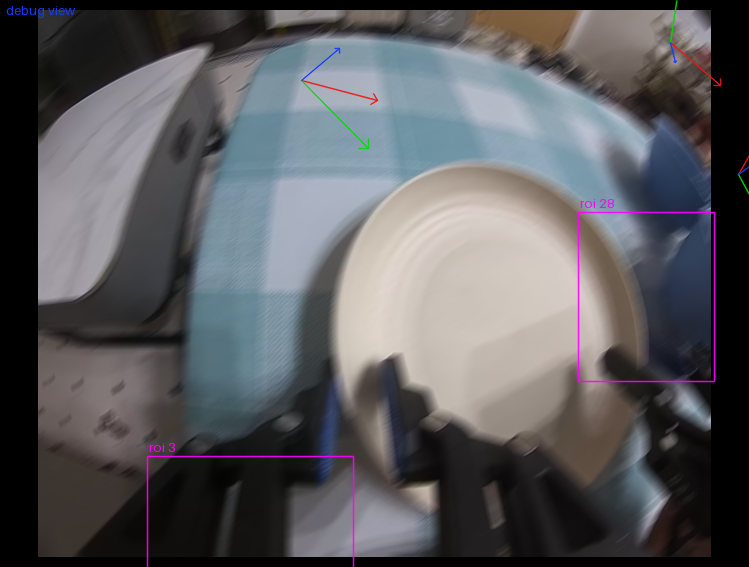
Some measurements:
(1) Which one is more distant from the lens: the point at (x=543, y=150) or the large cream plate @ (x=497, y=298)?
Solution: The point at (x=543, y=150).
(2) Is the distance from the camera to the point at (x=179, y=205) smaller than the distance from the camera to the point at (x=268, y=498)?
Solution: No.
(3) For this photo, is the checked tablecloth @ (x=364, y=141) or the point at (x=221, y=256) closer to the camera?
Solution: The point at (x=221, y=256).
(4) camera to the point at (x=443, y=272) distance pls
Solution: 6 inches.
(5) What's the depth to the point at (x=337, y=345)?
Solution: 4 inches.
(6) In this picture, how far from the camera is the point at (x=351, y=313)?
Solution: 5 inches.
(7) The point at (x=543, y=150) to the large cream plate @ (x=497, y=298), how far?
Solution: 6 inches.
